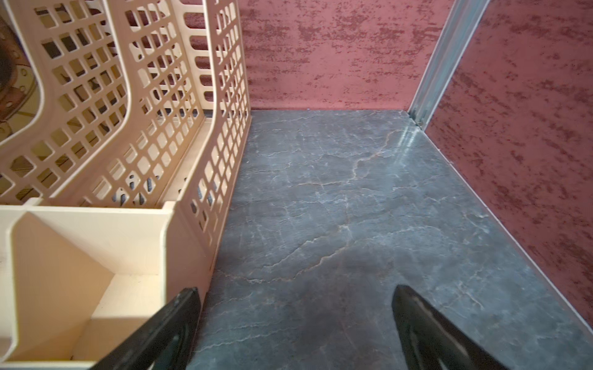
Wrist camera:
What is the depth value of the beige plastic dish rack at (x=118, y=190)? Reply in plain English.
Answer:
Measured from the camera, the beige plastic dish rack at (x=118, y=190) is 19.8 centimetres away.
